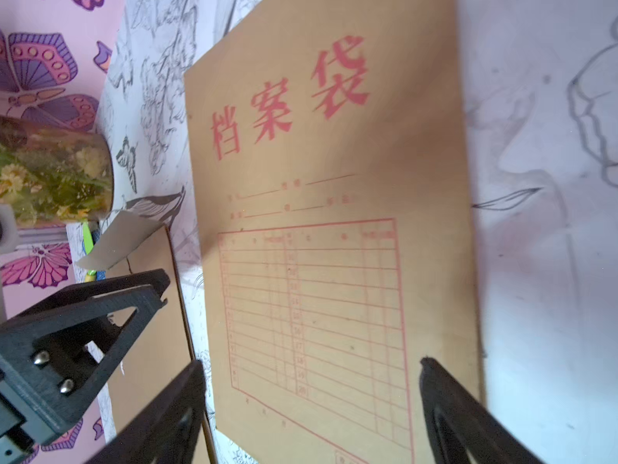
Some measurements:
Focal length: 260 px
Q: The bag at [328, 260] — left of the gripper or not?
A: no
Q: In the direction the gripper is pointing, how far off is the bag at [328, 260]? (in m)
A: 0.081
